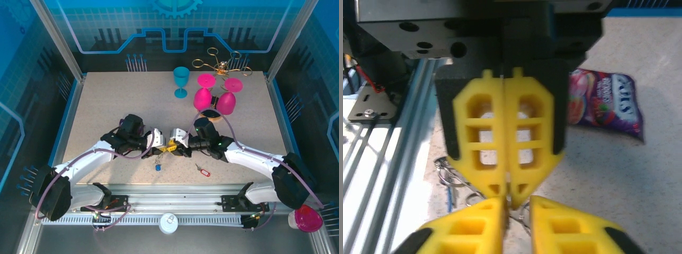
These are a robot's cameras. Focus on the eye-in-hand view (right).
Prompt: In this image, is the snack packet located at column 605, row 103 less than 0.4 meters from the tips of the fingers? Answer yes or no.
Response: Yes.

